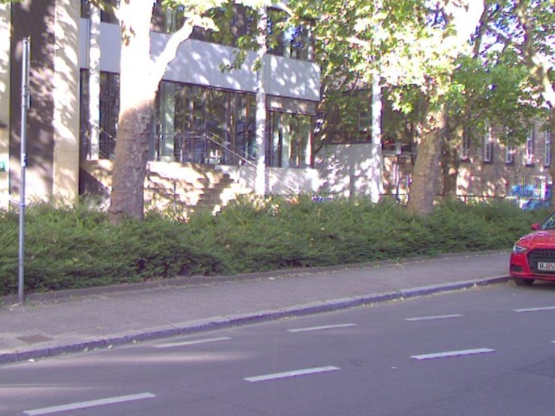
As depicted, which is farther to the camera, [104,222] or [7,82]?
[7,82]

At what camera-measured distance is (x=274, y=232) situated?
13.7 meters

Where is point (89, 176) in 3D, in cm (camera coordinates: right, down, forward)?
(-525, -85, 2038)

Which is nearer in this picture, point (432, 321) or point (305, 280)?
point (432, 321)

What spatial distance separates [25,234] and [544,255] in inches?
346

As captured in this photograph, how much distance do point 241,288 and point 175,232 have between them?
4.23 ft

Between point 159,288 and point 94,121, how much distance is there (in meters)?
11.3

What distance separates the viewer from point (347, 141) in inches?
1799

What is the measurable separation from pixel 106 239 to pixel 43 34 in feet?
32.0

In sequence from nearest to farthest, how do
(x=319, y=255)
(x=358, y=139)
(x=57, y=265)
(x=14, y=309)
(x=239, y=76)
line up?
(x=14, y=309), (x=57, y=265), (x=319, y=255), (x=239, y=76), (x=358, y=139)

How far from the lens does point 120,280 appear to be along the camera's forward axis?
34.0 feet

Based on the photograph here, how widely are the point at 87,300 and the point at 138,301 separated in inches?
28.0

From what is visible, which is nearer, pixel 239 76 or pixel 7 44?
pixel 7 44

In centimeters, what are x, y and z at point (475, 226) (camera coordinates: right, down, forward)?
(445, 41, 1862)

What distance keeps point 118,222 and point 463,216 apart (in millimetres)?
10292

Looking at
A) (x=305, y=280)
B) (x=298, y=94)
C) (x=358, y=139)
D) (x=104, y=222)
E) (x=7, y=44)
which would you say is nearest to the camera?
(x=104, y=222)

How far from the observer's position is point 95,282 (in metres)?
10.1

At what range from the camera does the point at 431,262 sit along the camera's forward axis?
15.9m

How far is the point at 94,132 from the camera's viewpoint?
20762 mm

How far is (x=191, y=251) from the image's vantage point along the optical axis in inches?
453

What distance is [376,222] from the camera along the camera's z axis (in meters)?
16.5

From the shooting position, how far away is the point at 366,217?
16645 mm

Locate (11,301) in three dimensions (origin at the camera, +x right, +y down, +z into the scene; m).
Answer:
(-3.27, 1.13, 8.83)
